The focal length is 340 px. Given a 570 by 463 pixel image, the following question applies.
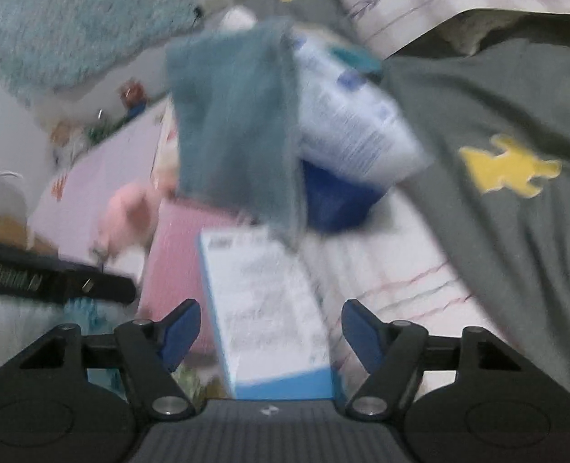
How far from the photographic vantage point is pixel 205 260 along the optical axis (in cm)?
21.0

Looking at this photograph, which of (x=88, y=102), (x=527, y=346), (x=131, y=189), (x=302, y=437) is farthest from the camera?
(x=88, y=102)

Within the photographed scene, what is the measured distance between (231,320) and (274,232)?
71mm

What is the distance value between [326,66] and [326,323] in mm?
146

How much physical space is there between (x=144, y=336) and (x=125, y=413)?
3.5 cm

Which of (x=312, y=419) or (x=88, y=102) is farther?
(x=88, y=102)

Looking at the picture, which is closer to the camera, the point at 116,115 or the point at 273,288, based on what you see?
the point at 273,288

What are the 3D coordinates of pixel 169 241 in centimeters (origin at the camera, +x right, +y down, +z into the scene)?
(-8.9, 0.7, 24.7)

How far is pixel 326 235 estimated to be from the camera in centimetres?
21.0

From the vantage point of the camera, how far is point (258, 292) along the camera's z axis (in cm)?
20.2

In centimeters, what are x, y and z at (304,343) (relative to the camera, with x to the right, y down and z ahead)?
(1.1, 6.4, 18.6)

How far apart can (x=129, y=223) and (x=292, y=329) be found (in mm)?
183

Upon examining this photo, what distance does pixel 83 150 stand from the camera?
64.01 inches

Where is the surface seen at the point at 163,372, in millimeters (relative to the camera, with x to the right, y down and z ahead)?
(-27, 32, 68)

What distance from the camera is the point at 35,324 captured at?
0.241m

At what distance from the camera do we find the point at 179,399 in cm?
5.8

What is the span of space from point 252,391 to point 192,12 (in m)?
1.742

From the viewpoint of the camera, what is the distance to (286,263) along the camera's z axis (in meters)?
0.219

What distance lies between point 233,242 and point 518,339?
18.5 centimetres

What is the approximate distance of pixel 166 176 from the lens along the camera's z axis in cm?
34.1

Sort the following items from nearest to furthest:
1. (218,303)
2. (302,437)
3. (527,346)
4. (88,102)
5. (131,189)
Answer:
(302,437), (527,346), (218,303), (131,189), (88,102)

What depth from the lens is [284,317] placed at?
0.195 metres

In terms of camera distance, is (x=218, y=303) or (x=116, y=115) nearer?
(x=218, y=303)
